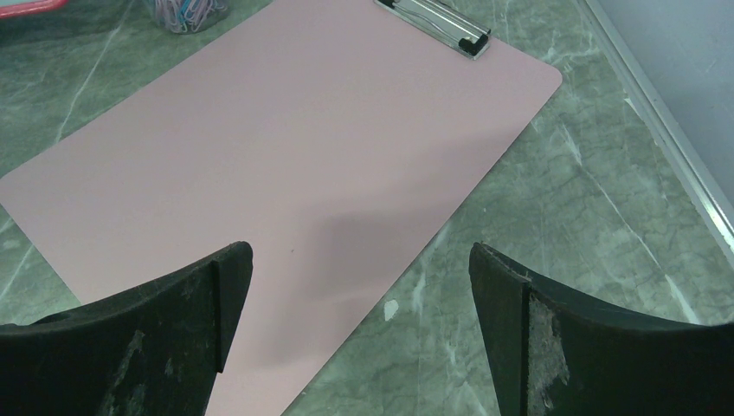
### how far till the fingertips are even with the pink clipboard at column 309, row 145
0.102 m

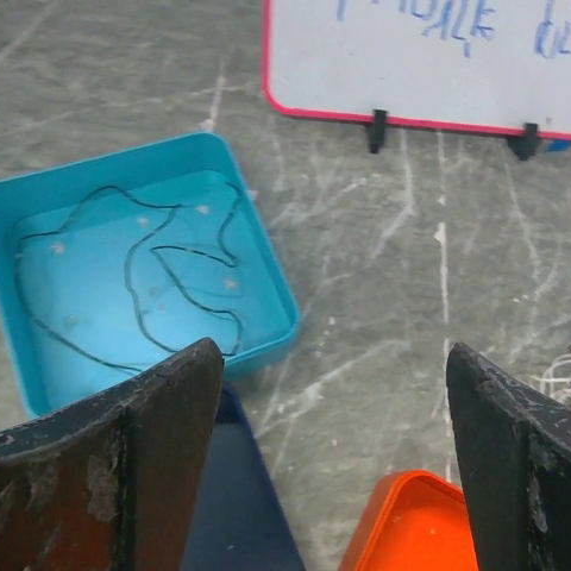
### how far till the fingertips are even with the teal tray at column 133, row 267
0.191 m

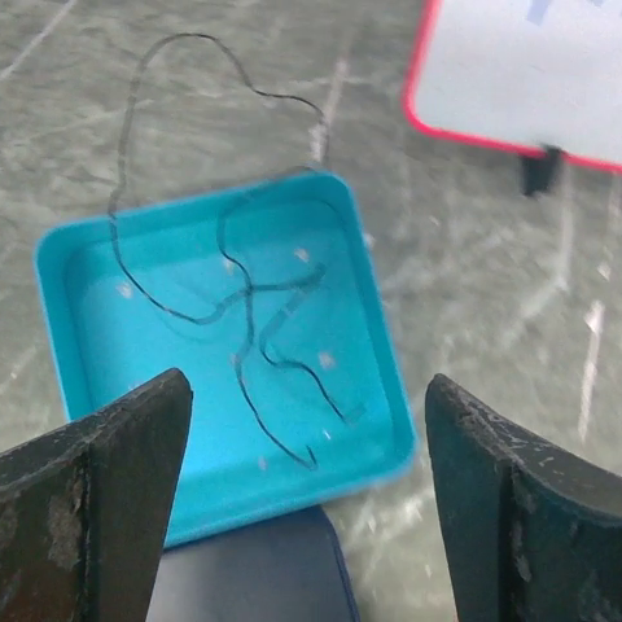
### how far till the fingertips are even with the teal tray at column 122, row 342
0.129 m

